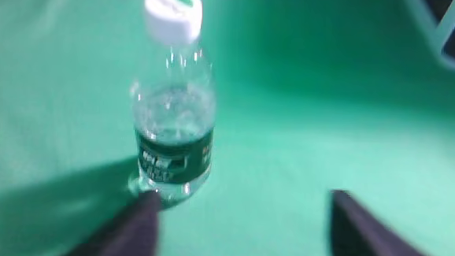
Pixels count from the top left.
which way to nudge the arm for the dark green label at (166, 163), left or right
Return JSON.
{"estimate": "left"}
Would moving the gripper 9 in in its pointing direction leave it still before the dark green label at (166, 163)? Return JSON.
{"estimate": false}
